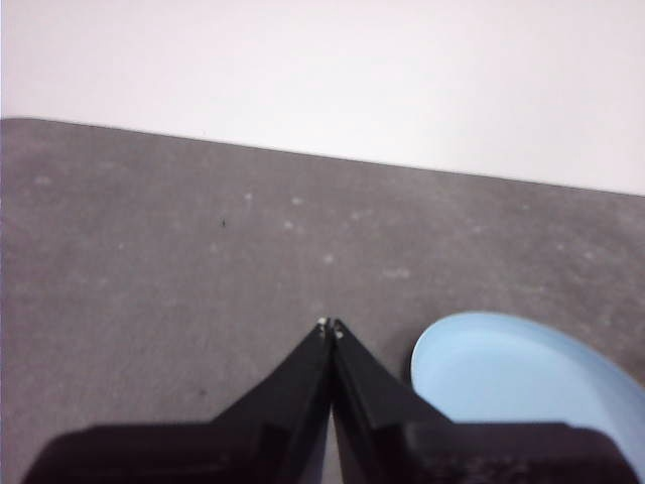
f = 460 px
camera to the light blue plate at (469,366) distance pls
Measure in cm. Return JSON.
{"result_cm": 39.5}
